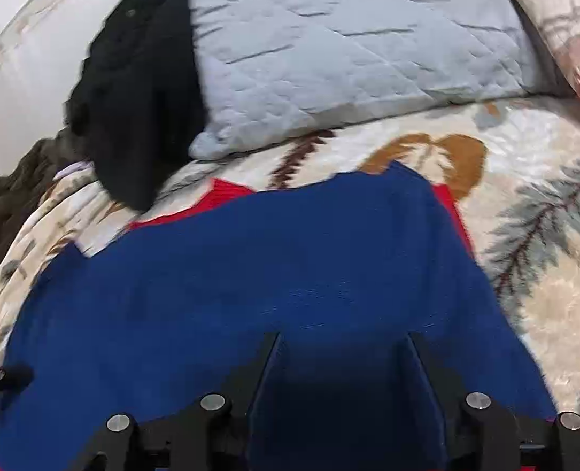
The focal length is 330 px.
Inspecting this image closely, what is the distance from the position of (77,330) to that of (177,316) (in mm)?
96

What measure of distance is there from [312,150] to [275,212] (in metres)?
0.136

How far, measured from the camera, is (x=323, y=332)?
14.1 centimetres

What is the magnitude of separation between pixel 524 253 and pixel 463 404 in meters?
0.136

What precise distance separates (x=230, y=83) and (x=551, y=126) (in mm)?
335

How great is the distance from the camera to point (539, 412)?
0.082 m

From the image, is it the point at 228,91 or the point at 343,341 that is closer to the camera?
the point at 343,341

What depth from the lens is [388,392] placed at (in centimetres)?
11.3

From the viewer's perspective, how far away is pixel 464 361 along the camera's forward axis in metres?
0.108

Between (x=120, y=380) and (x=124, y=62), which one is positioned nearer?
(x=120, y=380)

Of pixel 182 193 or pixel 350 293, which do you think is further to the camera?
pixel 182 193

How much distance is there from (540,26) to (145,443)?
450mm

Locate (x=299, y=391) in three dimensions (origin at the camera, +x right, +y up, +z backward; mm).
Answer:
(2, -64, -124)

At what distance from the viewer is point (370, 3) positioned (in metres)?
0.294

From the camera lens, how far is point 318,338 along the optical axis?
0.459 feet

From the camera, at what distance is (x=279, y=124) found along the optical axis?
0.346 metres

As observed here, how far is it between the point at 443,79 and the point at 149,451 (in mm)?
382

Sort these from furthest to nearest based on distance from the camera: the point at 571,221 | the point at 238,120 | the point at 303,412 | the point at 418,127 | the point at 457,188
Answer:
the point at 238,120 > the point at 418,127 > the point at 457,188 > the point at 571,221 > the point at 303,412

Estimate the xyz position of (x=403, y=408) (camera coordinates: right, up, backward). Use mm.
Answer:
(41, -66, -107)

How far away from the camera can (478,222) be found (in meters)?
0.189

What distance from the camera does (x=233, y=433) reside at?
69 millimetres

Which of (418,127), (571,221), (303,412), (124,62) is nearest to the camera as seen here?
(303,412)

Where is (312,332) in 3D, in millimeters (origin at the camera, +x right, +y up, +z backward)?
(10, -44, -143)
